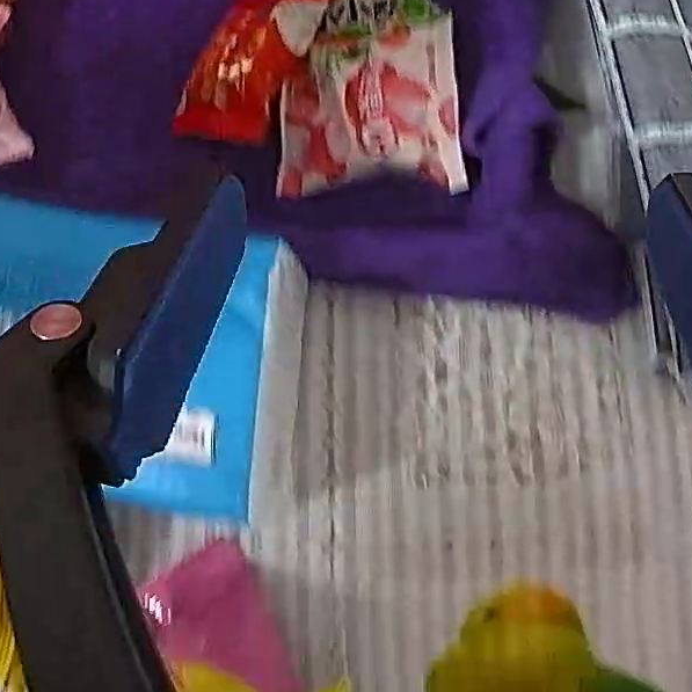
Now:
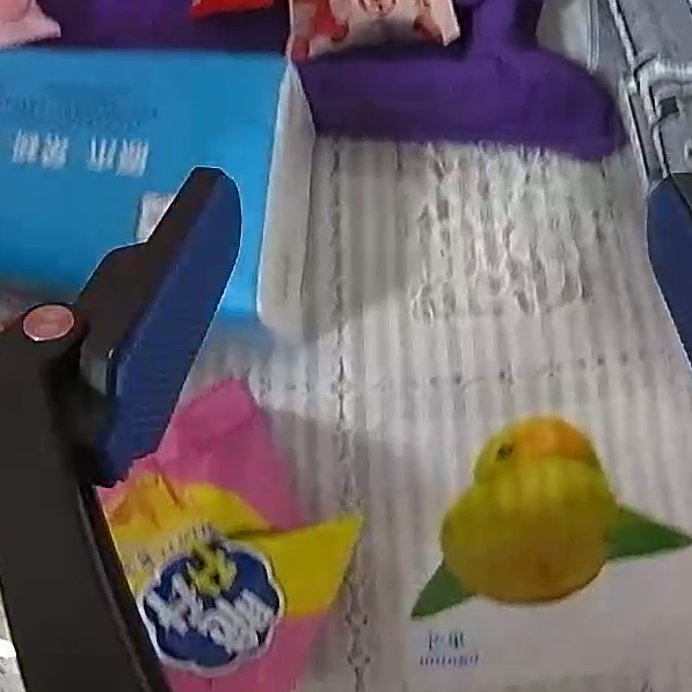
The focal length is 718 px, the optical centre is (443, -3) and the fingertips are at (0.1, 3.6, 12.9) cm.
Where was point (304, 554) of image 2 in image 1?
out of view
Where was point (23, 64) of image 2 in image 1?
out of view
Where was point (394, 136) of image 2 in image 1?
[392, 289]
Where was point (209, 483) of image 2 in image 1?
[204, 660]
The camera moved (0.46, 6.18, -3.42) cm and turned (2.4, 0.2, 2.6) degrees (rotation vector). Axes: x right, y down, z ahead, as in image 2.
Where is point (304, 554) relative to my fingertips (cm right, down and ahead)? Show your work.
Same point in image 1: out of view, so can't triangulate
Depth ≈ 13.7 cm
Right of the camera ≈ -3.5 cm
Down from the camera ≈ 14.0 cm
Offset = (right, down, depth) - fingertips = (-3.5, 14.0, 13.7) - (0.1, 3.6, 12.9) = (-3.6, 10.4, 0.8) cm
Between the fingers? no
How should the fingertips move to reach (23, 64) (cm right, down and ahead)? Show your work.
Same point in image 1: out of view, so can't triangulate
Depth ≈ 21.7 cm
Right of the camera ≈ -14.6 cm
Down from the camera ≈ 2.3 cm
Offset = (right, down, depth) - fingertips = (-14.6, 2.3, 21.7) - (0.1, 3.6, 12.9) = (-14.7, -1.3, 8.8) cm
Between the fingers? no
